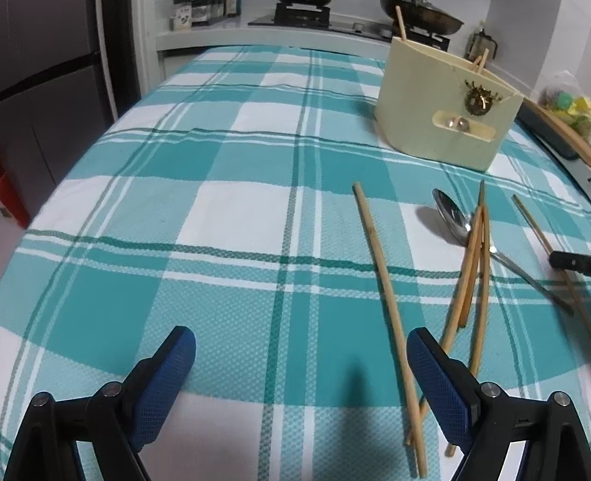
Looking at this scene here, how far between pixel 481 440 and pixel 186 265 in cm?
18.3

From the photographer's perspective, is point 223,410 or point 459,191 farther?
point 459,191

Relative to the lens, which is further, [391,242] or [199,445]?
[391,242]

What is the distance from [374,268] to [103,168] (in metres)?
0.281

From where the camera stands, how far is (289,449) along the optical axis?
0.370ft

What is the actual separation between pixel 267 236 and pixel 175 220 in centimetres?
7.4

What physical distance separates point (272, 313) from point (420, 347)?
0.092 m

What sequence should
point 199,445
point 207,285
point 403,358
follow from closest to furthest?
point 199,445
point 403,358
point 207,285

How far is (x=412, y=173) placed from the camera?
11.02 inches

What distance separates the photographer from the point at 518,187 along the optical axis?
0.307 metres

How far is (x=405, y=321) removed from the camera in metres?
0.167

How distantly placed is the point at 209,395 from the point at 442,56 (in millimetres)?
461

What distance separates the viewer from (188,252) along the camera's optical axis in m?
0.187

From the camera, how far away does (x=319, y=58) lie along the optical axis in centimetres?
57.2

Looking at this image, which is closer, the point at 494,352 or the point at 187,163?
the point at 494,352

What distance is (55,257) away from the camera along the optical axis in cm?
17.0

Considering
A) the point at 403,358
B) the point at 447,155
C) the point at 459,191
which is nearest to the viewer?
the point at 403,358

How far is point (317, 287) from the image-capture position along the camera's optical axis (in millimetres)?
179

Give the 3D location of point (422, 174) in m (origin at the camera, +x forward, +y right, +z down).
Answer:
(0.281, 0.137, -0.072)

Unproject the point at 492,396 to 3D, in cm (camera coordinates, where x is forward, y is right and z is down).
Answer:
(6.1, 6.0, 4.7)

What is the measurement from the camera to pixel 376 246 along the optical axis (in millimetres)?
202

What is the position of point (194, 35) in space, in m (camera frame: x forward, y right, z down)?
(0.584, -0.274, -0.555)

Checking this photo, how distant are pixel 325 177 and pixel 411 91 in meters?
0.141
